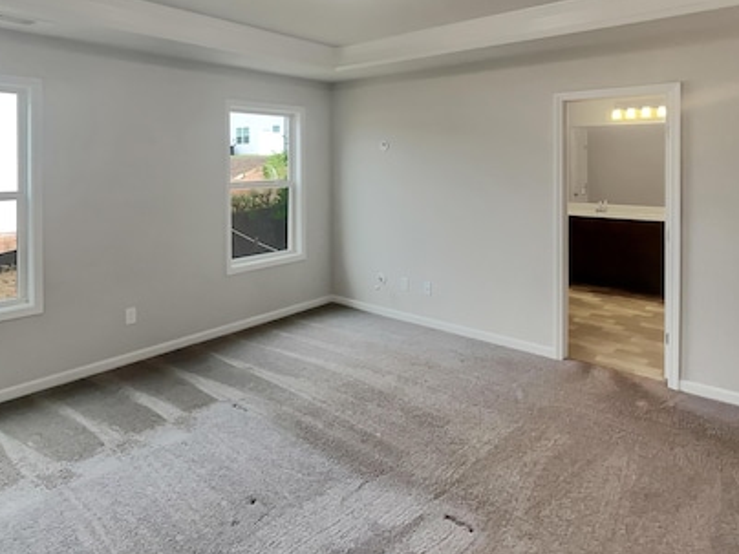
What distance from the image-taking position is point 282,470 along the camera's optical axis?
9.38ft

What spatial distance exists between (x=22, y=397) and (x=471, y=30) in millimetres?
4075

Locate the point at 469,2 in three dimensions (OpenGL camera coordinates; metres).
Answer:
(0.64, 1.79, -3.59)

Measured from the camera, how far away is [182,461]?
2913 millimetres

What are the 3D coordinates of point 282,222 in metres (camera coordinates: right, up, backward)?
(-0.92, 0.58, -5.73)

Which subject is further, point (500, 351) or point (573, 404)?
point (500, 351)

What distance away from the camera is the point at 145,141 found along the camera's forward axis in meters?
4.25

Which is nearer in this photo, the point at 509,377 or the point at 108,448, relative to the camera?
the point at 108,448

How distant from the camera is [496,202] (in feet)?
15.7

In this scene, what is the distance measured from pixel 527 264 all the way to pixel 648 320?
1704mm

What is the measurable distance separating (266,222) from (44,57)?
96.6 inches

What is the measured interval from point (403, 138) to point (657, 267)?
3.27 metres

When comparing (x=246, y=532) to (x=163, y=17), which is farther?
(x=163, y=17)

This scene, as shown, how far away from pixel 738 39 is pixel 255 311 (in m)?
4.28

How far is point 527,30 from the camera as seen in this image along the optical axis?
378cm

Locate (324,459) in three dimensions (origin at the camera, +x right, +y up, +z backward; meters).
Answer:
(-0.24, -0.96, -2.97)

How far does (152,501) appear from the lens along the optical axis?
2566 millimetres

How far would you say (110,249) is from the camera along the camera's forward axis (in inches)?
163

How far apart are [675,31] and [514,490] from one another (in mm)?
3026

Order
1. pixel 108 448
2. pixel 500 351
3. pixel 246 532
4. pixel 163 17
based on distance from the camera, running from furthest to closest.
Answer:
pixel 500 351 > pixel 163 17 > pixel 108 448 > pixel 246 532

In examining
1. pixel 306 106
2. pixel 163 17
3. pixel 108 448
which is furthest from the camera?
pixel 306 106

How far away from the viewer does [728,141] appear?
3.62 m

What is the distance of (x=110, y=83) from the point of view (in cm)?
397
